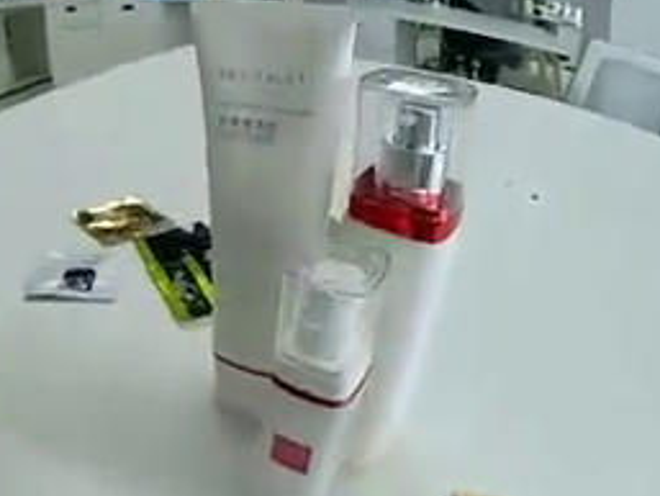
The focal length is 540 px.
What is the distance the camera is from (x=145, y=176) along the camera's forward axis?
0.499 m

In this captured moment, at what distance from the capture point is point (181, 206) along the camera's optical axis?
17.73 inches

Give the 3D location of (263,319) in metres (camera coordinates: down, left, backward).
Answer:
(0.030, 0.028, -0.226)

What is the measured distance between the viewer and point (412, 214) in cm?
18.0

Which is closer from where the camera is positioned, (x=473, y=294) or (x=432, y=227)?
(x=432, y=227)

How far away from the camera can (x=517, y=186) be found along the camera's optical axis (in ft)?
1.883

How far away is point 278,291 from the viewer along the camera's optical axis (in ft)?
0.719

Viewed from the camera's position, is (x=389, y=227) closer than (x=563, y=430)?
Yes

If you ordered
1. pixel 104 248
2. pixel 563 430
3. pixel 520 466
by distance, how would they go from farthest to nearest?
1. pixel 104 248
2. pixel 563 430
3. pixel 520 466

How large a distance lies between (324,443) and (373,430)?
0.060 m

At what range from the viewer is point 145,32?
2532 mm

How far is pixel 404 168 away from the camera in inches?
7.13

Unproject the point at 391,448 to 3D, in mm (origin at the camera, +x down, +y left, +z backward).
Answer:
(95, -35, -254)

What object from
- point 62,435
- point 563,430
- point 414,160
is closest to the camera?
point 414,160

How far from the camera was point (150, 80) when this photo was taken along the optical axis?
84.1 cm

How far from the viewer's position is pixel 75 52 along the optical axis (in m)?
2.693

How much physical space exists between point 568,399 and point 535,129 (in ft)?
1.936

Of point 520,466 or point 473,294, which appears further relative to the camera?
point 473,294

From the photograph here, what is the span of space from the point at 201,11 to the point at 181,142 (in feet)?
1.384

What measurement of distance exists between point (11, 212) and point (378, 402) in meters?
0.371

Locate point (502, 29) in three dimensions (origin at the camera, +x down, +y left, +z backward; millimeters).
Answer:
(-1058, -945, -2509)

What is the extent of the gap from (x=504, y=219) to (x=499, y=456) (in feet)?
0.926

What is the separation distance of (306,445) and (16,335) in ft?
0.684
